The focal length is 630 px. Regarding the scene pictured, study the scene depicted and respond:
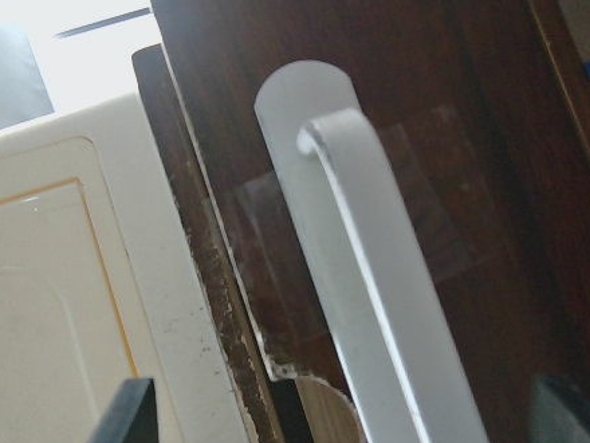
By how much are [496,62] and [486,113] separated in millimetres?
25

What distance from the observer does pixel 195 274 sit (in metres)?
0.282

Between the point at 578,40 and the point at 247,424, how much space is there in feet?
0.759

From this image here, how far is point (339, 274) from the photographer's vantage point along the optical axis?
166mm

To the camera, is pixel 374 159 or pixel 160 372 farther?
pixel 160 372

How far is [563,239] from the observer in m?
0.284

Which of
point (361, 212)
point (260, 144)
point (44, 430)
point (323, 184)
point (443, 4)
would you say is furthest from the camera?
point (443, 4)

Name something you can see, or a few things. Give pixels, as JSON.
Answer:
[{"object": "long white bar handle", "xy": [381, 347]}]

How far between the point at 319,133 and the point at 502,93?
0.558 ft

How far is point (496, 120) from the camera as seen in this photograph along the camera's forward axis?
0.952 feet

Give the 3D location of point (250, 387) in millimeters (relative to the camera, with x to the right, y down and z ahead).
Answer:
(-19, 72, 272)

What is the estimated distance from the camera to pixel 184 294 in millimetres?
282

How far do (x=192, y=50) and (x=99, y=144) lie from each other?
0.115 m

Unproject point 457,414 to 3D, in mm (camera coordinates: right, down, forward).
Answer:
(37, 44, 144)

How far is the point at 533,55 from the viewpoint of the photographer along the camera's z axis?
0.967 ft

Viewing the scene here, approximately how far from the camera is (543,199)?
28.6cm

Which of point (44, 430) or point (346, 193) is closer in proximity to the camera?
point (346, 193)

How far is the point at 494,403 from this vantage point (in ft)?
0.901
